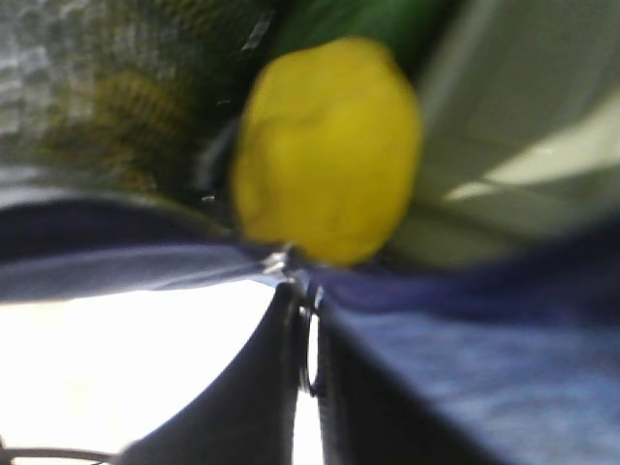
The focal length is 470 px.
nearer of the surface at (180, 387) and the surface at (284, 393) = the surface at (284, 393)
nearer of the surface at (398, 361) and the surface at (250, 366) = the surface at (250, 366)
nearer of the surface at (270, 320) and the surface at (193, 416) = the surface at (193, 416)
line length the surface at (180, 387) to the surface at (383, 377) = 0.19 m
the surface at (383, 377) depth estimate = 0.08 m
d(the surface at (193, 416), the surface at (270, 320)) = 0.03 m
